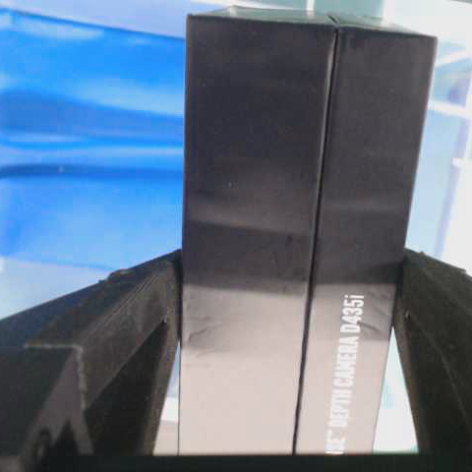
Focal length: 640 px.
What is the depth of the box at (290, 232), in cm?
14.3
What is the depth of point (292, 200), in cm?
13.9
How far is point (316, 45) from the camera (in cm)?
12.6
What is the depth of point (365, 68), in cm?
12.9
